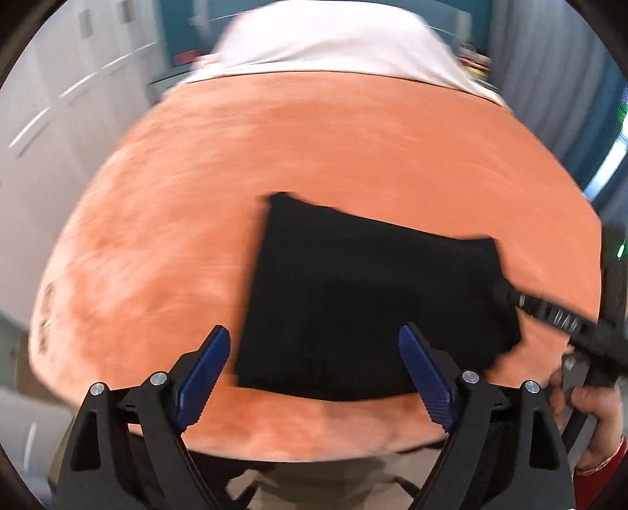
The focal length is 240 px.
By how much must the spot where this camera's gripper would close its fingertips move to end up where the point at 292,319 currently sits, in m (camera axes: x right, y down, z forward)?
(-0.027, 0.031, 0.134)

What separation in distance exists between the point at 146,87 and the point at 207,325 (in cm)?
193.1

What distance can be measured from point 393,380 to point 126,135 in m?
0.977

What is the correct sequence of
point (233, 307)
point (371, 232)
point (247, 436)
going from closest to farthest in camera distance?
point (247, 436) → point (233, 307) → point (371, 232)

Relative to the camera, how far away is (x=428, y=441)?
0.657 feet

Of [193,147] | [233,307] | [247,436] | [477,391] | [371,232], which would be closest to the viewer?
[477,391]

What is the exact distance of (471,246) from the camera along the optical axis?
1.079ft

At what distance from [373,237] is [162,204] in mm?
374

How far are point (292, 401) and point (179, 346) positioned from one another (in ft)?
0.498

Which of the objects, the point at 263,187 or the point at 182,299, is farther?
the point at 263,187

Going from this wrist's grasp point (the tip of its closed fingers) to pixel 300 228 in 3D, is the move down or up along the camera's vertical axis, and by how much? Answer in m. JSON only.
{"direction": "up", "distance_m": 0.080}

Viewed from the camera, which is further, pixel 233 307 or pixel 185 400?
pixel 233 307

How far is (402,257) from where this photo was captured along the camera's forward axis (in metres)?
0.312

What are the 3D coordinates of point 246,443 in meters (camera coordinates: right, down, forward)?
(-0.076, 0.198, 0.199)

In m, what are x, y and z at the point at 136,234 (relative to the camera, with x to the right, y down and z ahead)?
(-0.319, -0.047, 0.337)

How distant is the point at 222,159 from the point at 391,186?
33.7 cm

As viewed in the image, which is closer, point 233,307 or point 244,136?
point 233,307

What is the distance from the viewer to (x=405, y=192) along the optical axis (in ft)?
1.304

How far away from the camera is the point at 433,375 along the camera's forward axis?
3.10 inches

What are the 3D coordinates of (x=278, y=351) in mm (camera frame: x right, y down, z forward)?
(-42, 97, 245)

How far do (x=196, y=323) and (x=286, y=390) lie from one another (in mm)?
138

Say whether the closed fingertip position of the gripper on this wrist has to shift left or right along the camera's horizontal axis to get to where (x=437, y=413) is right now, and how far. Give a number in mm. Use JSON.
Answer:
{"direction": "right", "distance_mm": 45}

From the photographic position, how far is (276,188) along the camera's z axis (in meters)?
0.392

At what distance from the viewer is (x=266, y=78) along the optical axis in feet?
2.411

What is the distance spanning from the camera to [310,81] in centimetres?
70.0

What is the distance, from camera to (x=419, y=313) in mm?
271

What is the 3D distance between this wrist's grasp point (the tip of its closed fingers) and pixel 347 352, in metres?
0.137
